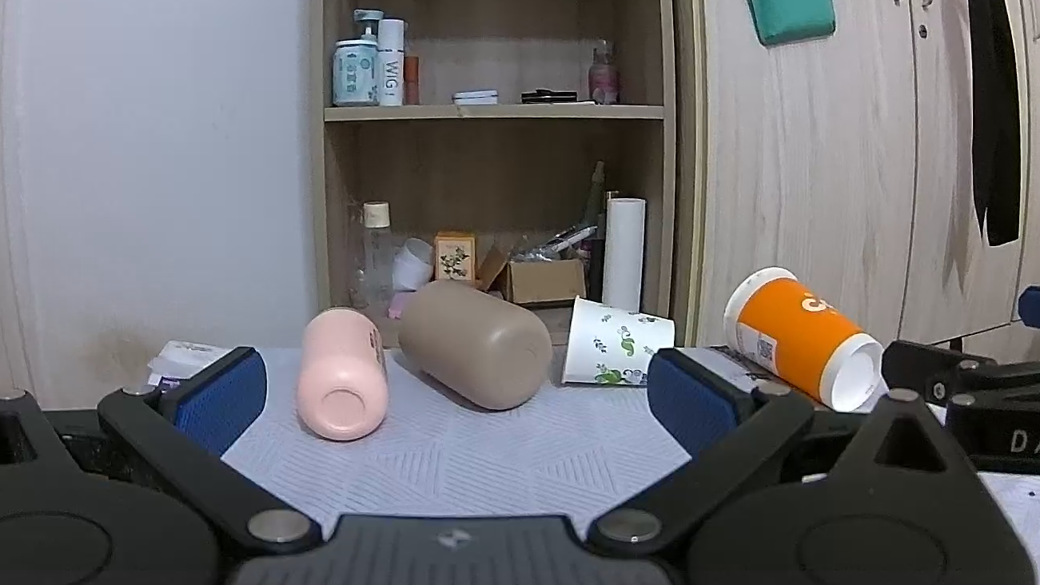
Question: If you cut the photo in half but wanted to keep the pink cup at (343, 392), which half would you throw away, left or right?
Answer: right

Question: Which piece, left or right, would the white leaf-print paper cup at (613, 346) land in if the picture were sliced top to bottom at a point between the pink cup at (343, 392) and the white leaf-print paper cup at (613, 346)?
Answer: right

